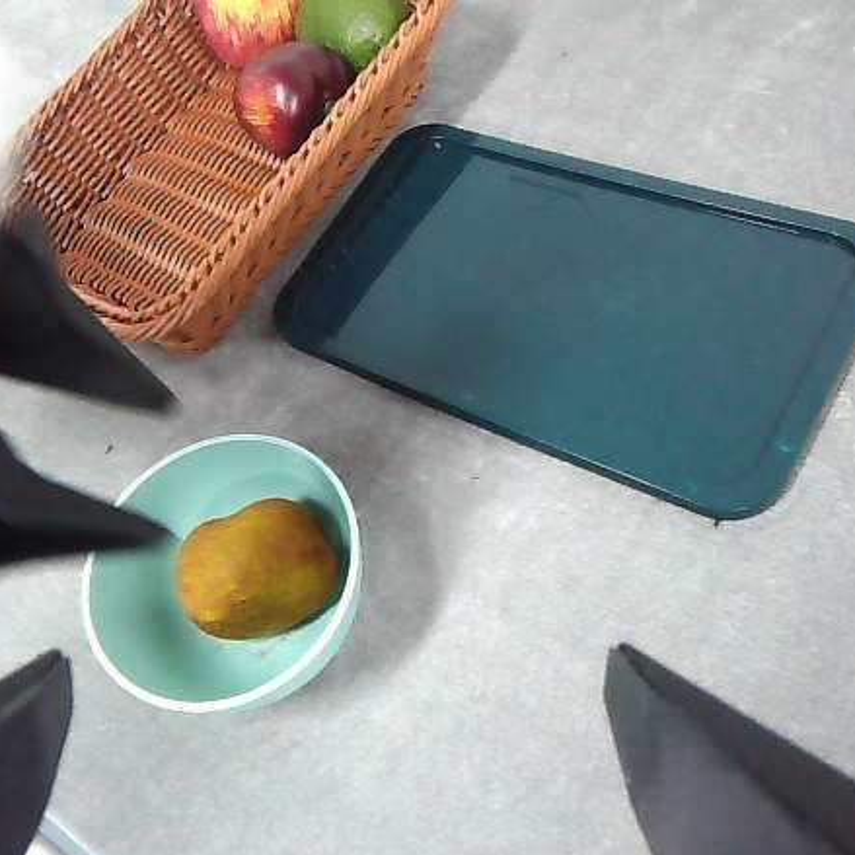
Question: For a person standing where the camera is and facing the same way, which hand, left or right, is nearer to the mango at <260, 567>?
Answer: left

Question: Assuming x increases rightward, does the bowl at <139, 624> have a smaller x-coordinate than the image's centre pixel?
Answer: yes

